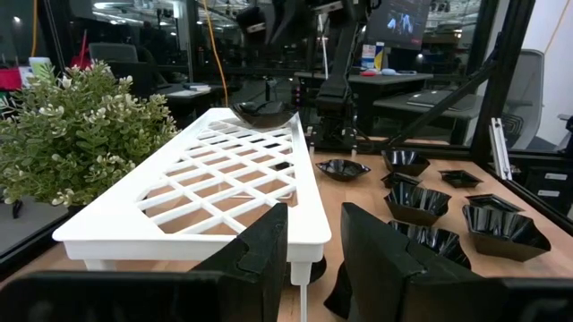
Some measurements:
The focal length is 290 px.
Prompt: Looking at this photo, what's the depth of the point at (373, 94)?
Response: Depth: 1.196 m.

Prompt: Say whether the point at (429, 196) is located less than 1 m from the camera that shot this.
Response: yes

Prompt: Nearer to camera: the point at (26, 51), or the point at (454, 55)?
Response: The point at (26, 51) is the nearer one.

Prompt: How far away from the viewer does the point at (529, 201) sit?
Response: Depth: 0.521 m.

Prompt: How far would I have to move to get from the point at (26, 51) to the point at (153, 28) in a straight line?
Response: About 1.140 m, straight-line.

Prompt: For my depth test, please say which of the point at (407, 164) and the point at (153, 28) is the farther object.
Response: Farther: the point at (153, 28)

